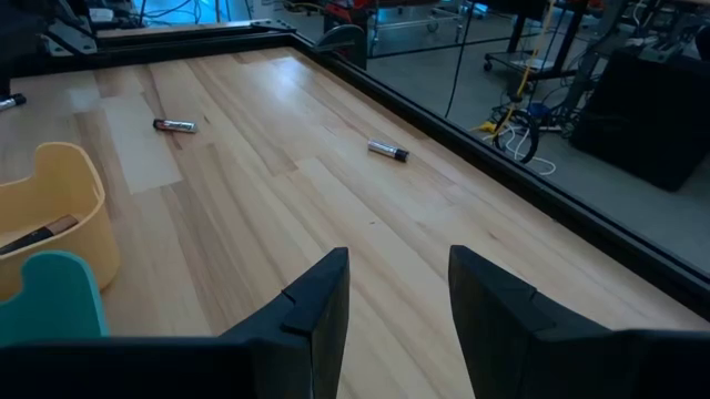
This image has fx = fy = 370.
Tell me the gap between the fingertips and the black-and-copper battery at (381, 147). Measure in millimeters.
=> 270
